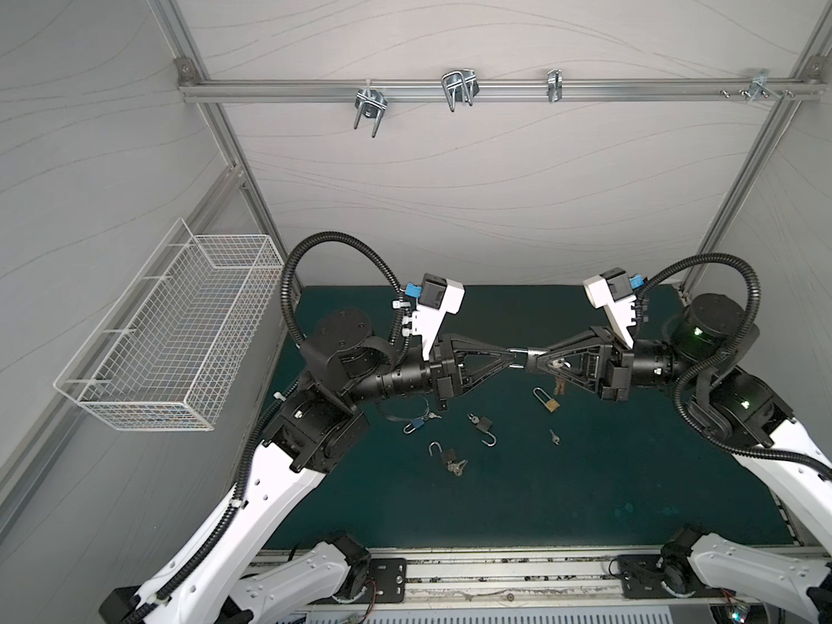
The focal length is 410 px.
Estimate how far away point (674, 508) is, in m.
0.837
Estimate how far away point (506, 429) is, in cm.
94.5
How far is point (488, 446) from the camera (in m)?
0.923
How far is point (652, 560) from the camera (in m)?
0.778
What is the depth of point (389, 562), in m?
0.767
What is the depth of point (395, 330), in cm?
45.0
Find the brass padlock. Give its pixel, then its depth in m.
(551, 405), 0.978 m
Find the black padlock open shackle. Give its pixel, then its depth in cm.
(485, 423), 95.0 cm
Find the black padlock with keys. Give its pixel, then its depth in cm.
(457, 466), 88.5 cm
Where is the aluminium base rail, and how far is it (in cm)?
(629, 568), 76.8 cm
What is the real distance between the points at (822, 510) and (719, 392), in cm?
14.2
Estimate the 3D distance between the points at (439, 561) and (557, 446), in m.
0.337
